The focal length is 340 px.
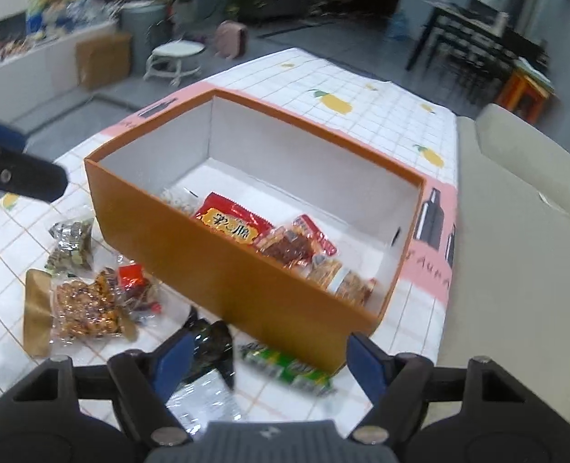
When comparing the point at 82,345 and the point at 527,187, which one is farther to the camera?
the point at 527,187

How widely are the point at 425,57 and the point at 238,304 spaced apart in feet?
12.929

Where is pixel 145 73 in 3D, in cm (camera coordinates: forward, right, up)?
(161.2, -74.5, 87.2)

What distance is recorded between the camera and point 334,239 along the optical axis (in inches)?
16.95

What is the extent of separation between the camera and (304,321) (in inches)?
10.10

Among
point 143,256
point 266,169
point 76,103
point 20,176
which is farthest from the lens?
point 76,103

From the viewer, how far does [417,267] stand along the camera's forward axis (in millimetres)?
424

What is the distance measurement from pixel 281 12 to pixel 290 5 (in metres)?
0.194

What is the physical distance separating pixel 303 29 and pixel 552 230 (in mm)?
3272

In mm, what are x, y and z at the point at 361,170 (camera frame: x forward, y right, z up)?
(398, 91, 74)

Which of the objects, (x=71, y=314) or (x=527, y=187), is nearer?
(x=71, y=314)

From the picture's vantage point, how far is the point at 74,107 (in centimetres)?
131.7

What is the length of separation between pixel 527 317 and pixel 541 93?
2.358 meters

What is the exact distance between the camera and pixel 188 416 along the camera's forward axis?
0.791ft

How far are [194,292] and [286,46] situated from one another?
266.5 cm

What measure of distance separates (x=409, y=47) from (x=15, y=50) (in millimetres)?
4144

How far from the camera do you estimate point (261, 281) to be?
0.827 ft

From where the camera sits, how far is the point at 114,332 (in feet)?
0.910

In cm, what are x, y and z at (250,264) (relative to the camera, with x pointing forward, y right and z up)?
(24.6, -2.5, -2.3)

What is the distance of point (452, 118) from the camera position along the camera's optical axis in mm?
911

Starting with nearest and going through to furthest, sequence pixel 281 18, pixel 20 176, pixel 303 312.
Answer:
pixel 20 176 → pixel 303 312 → pixel 281 18

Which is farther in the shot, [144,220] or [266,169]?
[266,169]

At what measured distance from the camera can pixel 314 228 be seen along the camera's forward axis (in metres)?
0.423
